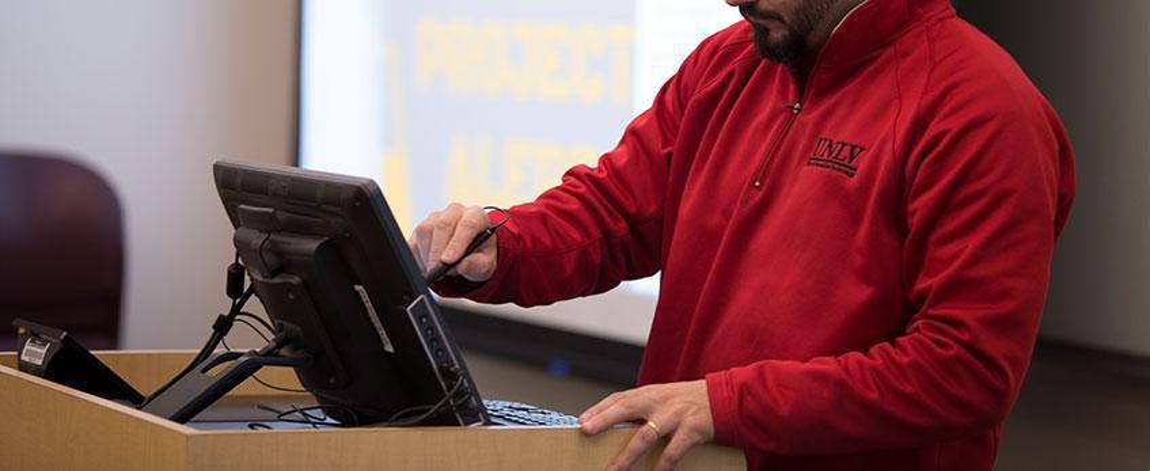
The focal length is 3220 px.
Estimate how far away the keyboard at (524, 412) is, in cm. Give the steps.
Endpoints: (486, 412), (575, 417)
True size ≈ 11.6 cm
Apparent size = √((575 - 486)² + (417 - 412)²) = 89 px
Depth = focal length · true size / apparent size = 3220 · 11.6 / 89 = 419.7 cm
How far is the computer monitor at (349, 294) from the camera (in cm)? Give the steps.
Endpoints: (213, 165), (485, 420)
True size ≈ 42.2 cm
Apparent size = √((485 - 213)² + (420 - 165)²) = 373 px
Depth = focal length · true size / apparent size = 3220 · 42.2 / 373 = 364.3 cm
